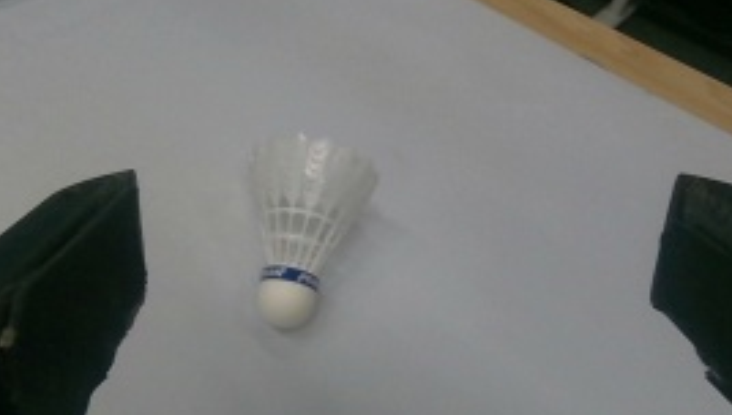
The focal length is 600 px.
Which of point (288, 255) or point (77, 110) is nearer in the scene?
point (288, 255)

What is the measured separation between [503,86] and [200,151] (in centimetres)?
20.7

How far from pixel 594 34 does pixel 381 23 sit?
0.20 m

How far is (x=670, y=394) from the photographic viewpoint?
0.922 ft

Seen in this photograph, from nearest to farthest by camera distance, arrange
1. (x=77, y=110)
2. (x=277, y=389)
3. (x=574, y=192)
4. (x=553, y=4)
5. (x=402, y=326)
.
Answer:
1. (x=277, y=389)
2. (x=402, y=326)
3. (x=77, y=110)
4. (x=574, y=192)
5. (x=553, y=4)

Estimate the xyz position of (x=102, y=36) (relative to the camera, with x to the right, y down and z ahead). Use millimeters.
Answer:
(-170, -110, 368)

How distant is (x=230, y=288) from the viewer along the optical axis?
275mm

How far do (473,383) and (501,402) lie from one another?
13 mm

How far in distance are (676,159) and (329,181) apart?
0.24 metres

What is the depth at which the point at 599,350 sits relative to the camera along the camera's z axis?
288mm

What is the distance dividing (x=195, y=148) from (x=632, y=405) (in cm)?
24.9

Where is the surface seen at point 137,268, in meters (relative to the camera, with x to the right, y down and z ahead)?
(-0.033, 0.009, 0.086)

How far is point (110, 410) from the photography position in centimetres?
23.2

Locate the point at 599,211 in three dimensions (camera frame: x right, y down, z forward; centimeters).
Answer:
(13.2, 0.2, 34.5)

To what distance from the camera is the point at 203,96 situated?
1.147ft

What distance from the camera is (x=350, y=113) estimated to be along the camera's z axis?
362 millimetres

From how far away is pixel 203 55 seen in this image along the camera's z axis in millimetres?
373

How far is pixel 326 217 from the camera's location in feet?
0.86

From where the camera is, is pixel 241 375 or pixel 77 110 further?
pixel 77 110

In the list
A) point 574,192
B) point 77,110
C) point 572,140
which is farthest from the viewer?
point 572,140

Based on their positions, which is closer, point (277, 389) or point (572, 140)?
point (277, 389)

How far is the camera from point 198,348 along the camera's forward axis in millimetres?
254

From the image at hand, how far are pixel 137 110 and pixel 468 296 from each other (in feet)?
0.69
